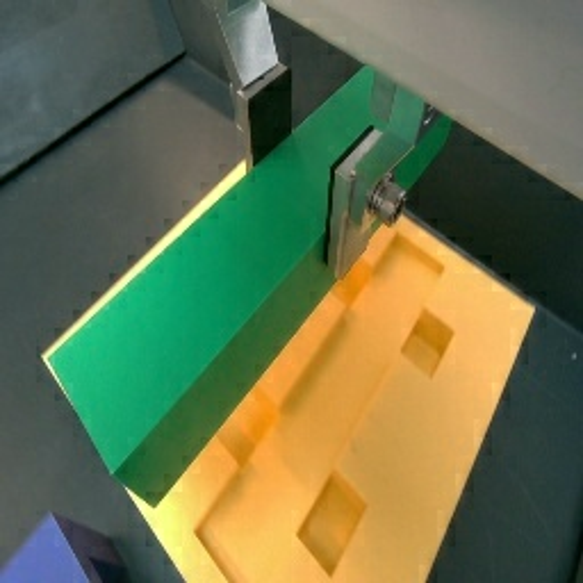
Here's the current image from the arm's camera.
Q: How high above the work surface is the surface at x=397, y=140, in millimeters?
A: 184 mm
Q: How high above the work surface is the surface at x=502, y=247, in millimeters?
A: 23 mm
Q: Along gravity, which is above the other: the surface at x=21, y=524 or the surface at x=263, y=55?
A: The surface at x=263, y=55
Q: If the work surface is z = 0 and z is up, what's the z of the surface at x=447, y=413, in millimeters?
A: 54 mm
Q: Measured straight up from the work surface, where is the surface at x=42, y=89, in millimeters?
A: 34 mm
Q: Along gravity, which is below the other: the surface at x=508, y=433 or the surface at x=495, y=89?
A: The surface at x=508, y=433
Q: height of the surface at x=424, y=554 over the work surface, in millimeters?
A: 54 mm
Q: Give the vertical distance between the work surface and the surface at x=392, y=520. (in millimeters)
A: 54 mm
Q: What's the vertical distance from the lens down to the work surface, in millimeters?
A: 253 mm
